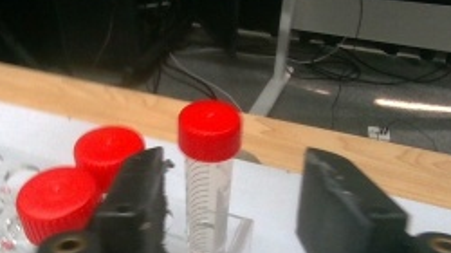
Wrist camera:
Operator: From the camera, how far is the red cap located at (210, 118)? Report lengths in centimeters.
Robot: 12.3cm
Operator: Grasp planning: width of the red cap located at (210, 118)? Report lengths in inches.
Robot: 0.7in
